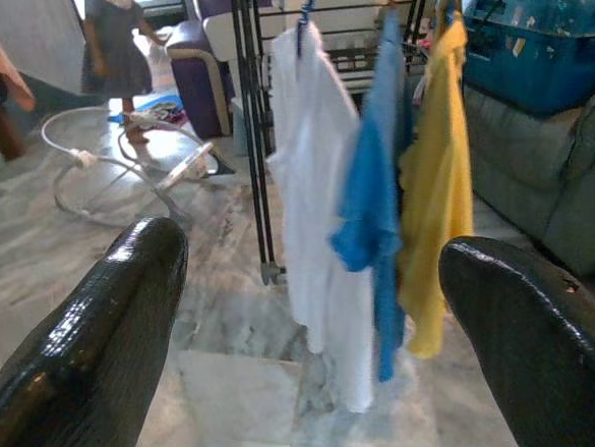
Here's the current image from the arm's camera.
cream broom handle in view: NO.
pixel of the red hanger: No red hanger in this image.
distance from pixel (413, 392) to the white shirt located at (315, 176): 599 millimeters.
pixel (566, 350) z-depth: 63 millimeters.
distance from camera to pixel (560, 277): 74 millimeters.
